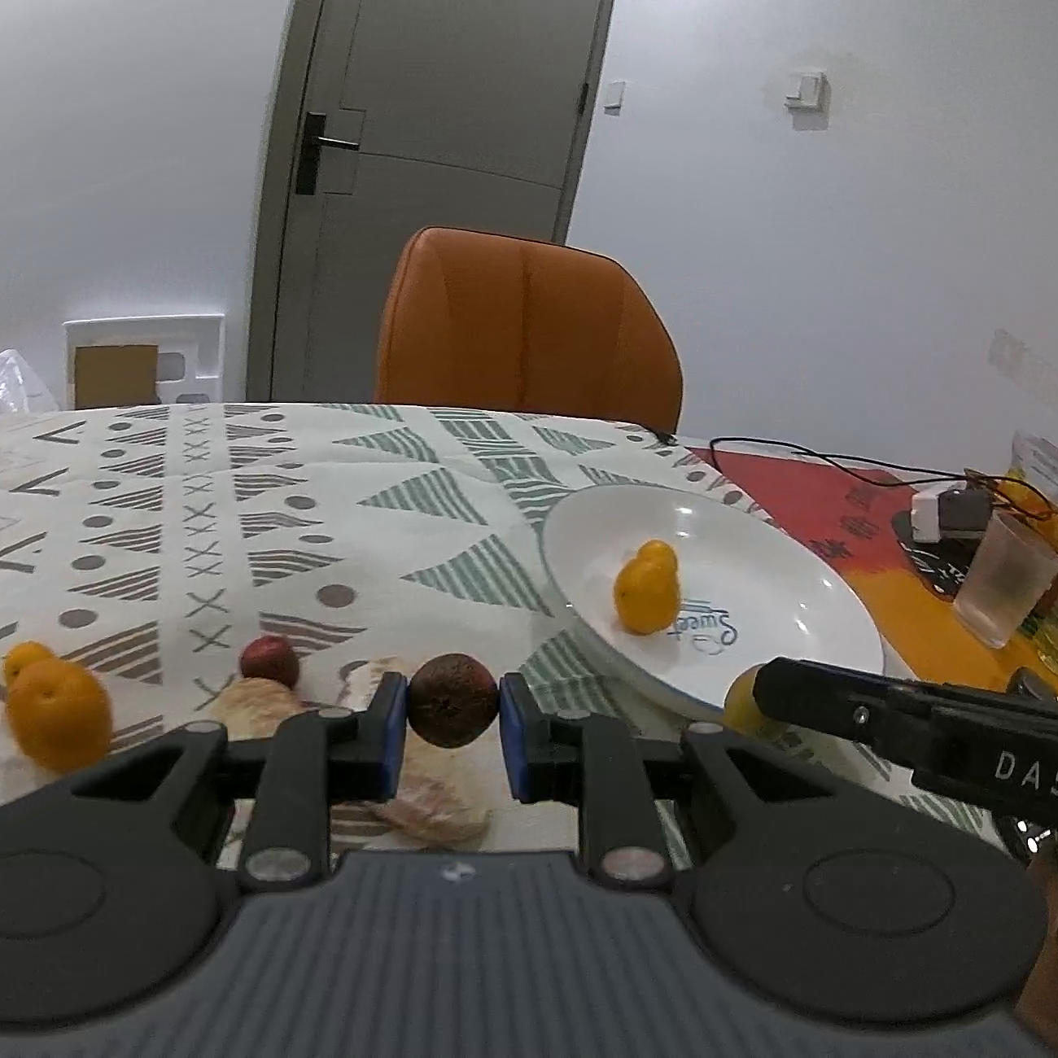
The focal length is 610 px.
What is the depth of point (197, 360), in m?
1.490
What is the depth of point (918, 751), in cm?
10.3
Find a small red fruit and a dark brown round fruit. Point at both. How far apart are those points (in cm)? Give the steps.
Small red fruit: at (268, 660), depth ≈ 22.6 cm
Dark brown round fruit: at (455, 699), depth ≈ 13.7 cm
Offset in the image plane ≈ 7.4 cm
Depth offset = 22.6 − 13.7 = 8.9 cm
Distance = √(offset in the image plane² + depth offset²) = √(7.4² + 8.9²) = 11.6 cm
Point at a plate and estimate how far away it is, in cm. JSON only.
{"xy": [771, 562], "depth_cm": 35.4}
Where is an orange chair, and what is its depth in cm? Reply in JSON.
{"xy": [526, 326], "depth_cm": 80.7}
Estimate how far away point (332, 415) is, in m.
0.480
